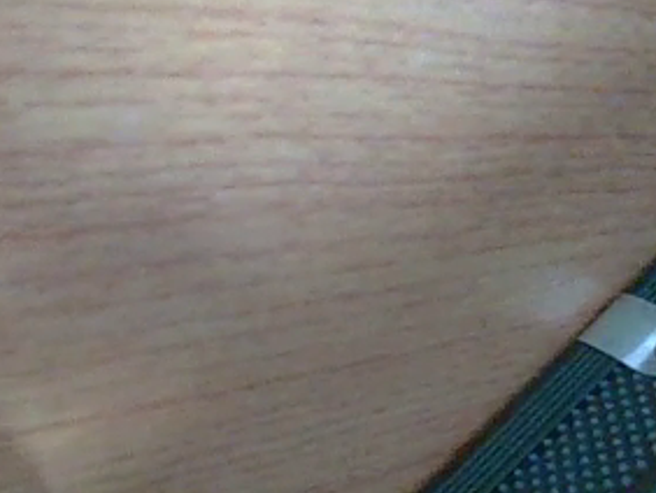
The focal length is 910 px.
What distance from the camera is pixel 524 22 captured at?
114mm

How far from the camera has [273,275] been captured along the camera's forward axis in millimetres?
100

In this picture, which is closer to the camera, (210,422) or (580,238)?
(210,422)

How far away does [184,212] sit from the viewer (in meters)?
0.090

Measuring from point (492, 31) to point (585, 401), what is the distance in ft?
0.189

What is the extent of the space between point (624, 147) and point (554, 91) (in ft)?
0.061

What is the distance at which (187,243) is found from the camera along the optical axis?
91 mm

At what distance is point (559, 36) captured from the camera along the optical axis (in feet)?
0.389

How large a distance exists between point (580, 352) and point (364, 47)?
2.57 inches

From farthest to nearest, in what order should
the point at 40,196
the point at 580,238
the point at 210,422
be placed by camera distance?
the point at 580,238 → the point at 210,422 → the point at 40,196

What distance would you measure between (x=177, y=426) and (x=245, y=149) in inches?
1.21

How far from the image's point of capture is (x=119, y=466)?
94 millimetres

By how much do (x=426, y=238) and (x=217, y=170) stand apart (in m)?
0.033

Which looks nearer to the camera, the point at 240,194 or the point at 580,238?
the point at 240,194

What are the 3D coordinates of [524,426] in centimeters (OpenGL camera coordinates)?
(2.7, -2.6, -13.6)

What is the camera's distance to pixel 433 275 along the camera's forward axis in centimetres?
11.6

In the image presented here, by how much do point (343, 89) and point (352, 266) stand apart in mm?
21

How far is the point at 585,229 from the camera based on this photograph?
5.26 inches

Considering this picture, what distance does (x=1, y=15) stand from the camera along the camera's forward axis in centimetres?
7.3

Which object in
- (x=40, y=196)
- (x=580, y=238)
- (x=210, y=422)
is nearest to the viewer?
(x=40, y=196)

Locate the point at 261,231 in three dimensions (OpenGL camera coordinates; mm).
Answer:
(-7, 2, -97)

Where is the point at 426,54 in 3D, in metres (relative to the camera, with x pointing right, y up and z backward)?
(0.011, 0.021, -0.105)

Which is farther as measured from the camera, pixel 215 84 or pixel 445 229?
pixel 445 229
